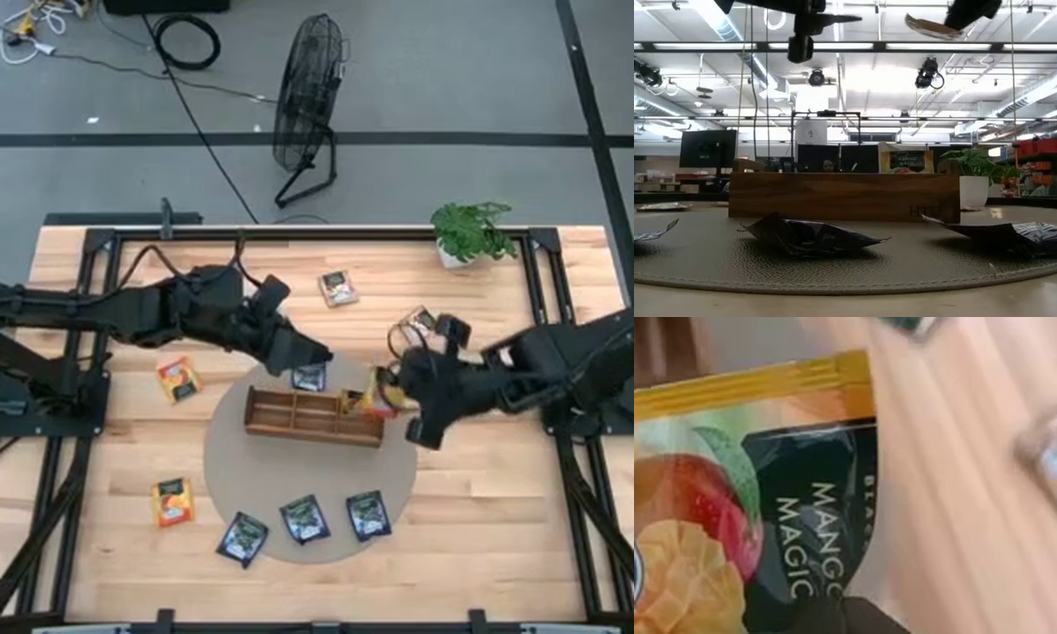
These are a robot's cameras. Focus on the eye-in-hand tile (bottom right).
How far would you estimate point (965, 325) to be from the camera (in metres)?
0.449

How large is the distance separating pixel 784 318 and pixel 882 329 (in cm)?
6.8

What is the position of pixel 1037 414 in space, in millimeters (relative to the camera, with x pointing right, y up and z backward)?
(128, 41, -435)

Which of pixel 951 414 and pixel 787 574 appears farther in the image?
pixel 951 414

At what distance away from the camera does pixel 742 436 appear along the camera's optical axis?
0.110 meters

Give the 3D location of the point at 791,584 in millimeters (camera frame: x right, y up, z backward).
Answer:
(-10, -19, -108)

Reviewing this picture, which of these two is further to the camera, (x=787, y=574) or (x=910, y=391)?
(x=910, y=391)

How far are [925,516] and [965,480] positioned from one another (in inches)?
1.53

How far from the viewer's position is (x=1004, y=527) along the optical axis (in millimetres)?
392

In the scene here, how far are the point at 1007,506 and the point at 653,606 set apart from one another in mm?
322

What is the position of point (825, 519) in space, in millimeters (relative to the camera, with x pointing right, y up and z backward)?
(-4, -8, -108)

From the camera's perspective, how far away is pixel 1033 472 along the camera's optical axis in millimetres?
413

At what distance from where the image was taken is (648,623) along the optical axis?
0.107m

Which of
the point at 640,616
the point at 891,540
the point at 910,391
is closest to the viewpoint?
the point at 640,616

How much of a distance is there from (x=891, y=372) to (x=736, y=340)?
0.104 m

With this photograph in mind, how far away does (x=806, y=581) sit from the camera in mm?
108

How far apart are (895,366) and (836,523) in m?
0.321

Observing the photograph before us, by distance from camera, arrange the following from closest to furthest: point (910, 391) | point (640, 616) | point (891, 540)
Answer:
point (640, 616) → point (891, 540) → point (910, 391)

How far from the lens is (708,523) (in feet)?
0.353

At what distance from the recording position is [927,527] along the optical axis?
377mm

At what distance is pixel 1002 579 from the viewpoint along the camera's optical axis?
37.7cm

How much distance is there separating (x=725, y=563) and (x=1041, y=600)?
31.1 centimetres

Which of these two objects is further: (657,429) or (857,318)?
(857,318)
